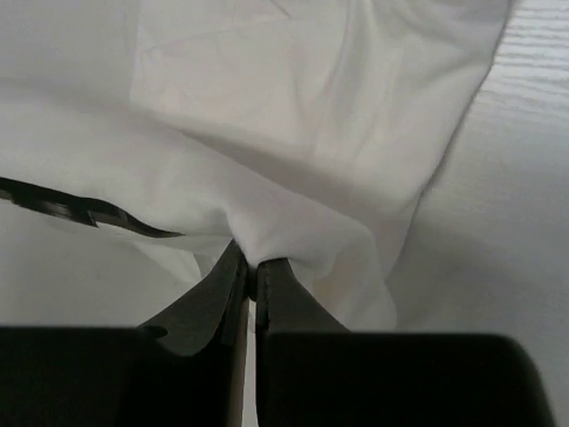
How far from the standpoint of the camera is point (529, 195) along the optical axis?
0.233 meters

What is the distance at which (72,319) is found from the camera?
457mm

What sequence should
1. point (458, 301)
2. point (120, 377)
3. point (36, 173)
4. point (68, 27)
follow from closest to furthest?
point (120, 377), point (36, 173), point (458, 301), point (68, 27)

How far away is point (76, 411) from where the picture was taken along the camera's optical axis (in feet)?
0.100

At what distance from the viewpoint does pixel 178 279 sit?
1.215ft

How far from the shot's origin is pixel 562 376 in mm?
240

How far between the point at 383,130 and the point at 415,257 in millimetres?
76

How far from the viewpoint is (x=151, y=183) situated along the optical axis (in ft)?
0.568

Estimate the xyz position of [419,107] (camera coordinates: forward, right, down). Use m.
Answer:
(0.252, 0.075, -0.059)

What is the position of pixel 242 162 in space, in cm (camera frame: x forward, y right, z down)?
(31.9, -2.9, -3.6)

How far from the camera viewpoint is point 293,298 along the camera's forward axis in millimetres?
93

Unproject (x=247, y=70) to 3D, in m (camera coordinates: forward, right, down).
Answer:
(0.304, -0.025, -0.096)

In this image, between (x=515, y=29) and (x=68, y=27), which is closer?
(x=515, y=29)

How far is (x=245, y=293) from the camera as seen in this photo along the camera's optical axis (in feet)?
0.313

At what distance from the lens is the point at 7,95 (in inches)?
7.87

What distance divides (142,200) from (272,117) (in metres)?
0.149

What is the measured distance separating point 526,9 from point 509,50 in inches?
0.78

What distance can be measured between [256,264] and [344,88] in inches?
7.19

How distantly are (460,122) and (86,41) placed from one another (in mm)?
313

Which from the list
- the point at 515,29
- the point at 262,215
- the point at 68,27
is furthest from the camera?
the point at 68,27

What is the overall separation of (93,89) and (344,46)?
0.234 metres

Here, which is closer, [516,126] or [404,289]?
[516,126]

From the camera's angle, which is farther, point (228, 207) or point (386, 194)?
point (386, 194)
